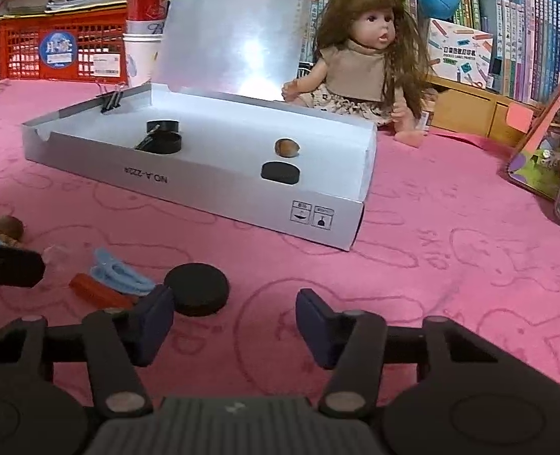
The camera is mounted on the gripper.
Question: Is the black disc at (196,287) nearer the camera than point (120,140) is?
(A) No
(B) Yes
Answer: B

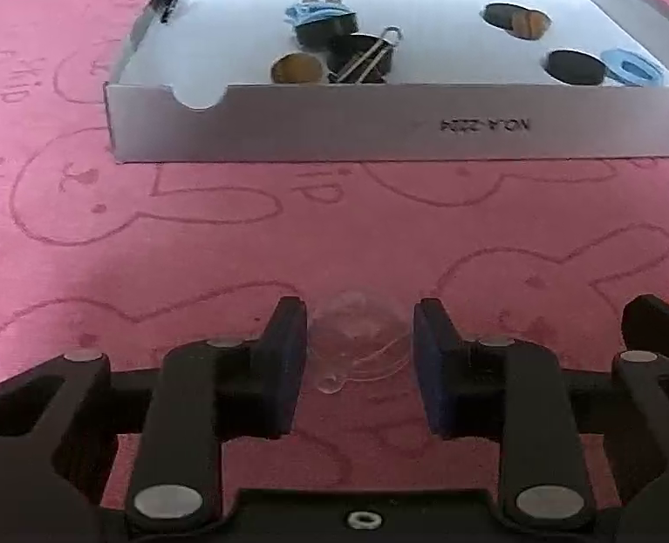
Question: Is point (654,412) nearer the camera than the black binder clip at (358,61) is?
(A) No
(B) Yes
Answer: B

